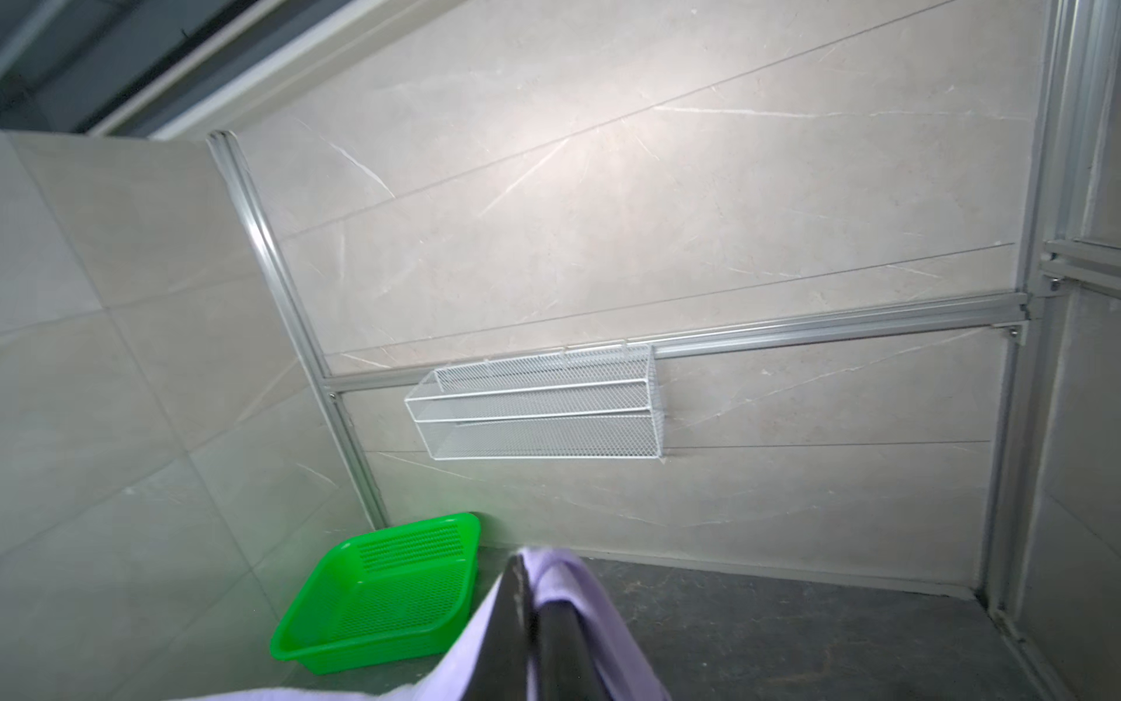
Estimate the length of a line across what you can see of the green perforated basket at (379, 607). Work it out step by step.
True size ≈ 26.5 cm
Opposite edges: (365, 534), (388, 661)
Size in the image = √((388 - 365)² + (661 - 534)²) = 129 px
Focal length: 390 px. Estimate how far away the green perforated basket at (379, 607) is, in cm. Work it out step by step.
Depth = focal length · true size / size in the image = 390 · 26.5 / 129 = 80.1 cm
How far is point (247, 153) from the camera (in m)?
0.78
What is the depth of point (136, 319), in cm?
64.4
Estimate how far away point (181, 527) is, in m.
0.67
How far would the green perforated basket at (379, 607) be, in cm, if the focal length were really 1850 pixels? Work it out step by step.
Depth = focal length · true size / size in the image = 1850 · 26.5 / 129 = 380.0 cm
